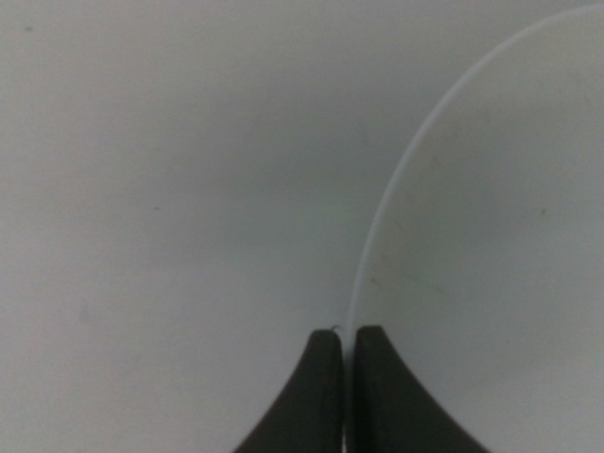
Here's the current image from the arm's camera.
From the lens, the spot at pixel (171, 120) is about 179 millimetres away.
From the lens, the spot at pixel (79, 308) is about 164 millimetres away.
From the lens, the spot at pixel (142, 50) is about 182 millimetres away.
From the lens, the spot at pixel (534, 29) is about 215 millimetres away.
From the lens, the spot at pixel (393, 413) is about 82 millimetres away.
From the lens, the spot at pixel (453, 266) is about 156 millimetres away.
